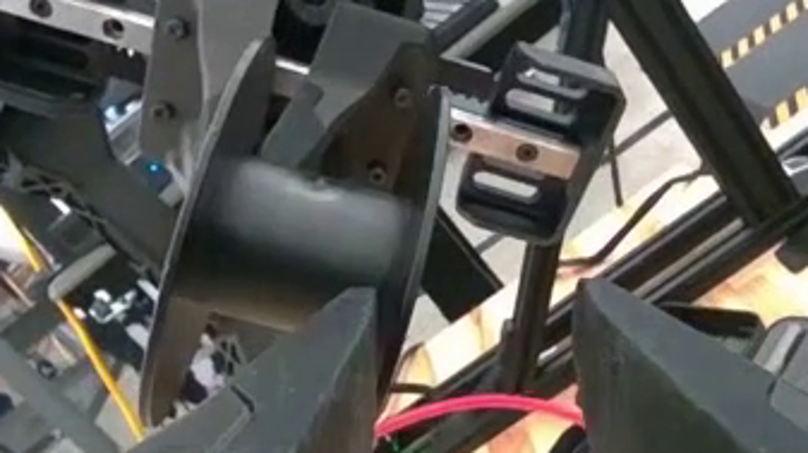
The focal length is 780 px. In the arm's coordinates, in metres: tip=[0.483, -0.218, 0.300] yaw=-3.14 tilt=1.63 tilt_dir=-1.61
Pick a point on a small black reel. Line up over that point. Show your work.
Small black reel: at (291, 236)
Spot straight below the gripper: below the picture
Gap right in the picture ≈ -0.020 m
Gap up in the picture ≈ 0.013 m
Picture right, in the arm's axes = (cos(yaw), sin(yaw)) = (cos(-3.14), sin(-3.14)) = (-1.000, -0.002)
Picture up, in the arm's axes = (-sin(yaw), cos(yaw)) = (0.002, -1.000)
Move = gap right · picture right + gap up · picture up = -0.020 · (-1.000, -0.002) + 0.013 · (0.002, -1.000) = (0.020, -0.013) m
Goal = tip + move = (0.483, -0.218) + (0.020, -0.013) = (0.503, -0.231) m
Distance to move = √(0.020² + (-0.013)²) = 0.024 m
Already lined up (within 0.02 m)? 0.024 ≥ 0.02, so no
